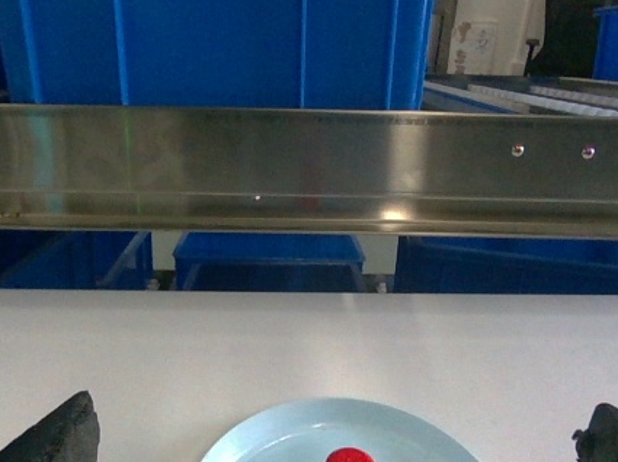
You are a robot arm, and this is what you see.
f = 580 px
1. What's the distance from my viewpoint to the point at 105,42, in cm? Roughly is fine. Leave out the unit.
43
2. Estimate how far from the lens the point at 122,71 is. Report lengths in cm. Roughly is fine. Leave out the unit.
43
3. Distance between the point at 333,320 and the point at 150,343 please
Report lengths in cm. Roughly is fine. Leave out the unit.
16
